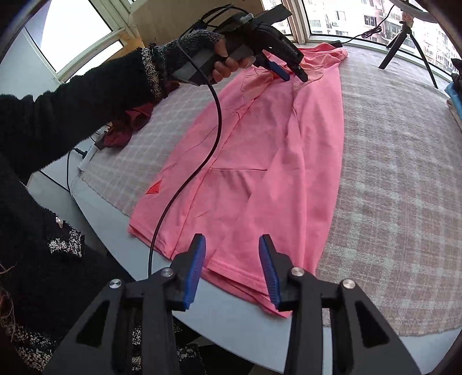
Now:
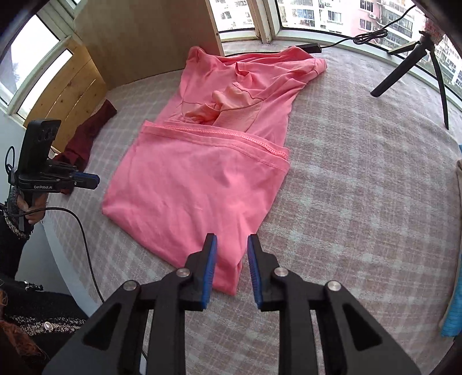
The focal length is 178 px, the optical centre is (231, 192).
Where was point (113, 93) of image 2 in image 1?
hidden
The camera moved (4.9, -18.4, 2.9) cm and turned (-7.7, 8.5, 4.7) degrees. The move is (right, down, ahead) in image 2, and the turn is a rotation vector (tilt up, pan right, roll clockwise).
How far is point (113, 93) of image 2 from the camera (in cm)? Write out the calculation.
In image 1: hidden, so can't triangulate
Depth by eye ~ 48.2 cm
